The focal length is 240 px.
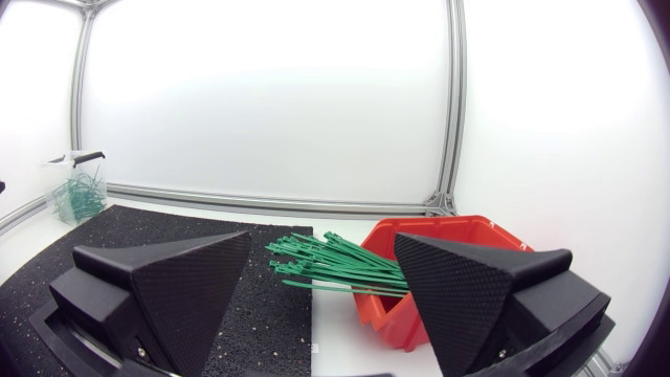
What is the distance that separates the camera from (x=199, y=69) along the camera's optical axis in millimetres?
544

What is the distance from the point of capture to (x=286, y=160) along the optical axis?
0.621 m

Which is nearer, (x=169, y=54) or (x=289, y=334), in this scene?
(x=289, y=334)

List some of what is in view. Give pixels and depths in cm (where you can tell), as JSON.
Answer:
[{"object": "red box", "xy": [451, 230], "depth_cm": 32.9}, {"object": "green cable ties", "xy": [334, 265]}]

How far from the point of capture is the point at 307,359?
7.95 inches

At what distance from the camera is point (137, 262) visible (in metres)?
0.041

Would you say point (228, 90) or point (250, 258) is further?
point (228, 90)

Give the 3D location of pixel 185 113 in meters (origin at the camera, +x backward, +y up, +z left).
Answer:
(-0.573, 0.178, 0.393)

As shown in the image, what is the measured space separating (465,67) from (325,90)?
395 mm

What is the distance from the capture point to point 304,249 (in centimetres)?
27.6

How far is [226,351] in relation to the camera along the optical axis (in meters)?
0.195

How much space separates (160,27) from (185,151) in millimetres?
415

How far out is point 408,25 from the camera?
21.06 inches

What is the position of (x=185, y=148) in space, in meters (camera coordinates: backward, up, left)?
(-0.598, 0.082, 0.400)

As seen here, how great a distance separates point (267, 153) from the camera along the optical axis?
0.614 m

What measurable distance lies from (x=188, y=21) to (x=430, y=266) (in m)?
0.777

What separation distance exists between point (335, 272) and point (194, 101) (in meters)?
0.583

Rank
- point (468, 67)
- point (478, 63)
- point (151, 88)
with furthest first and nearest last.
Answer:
1. point (151, 88)
2. point (468, 67)
3. point (478, 63)
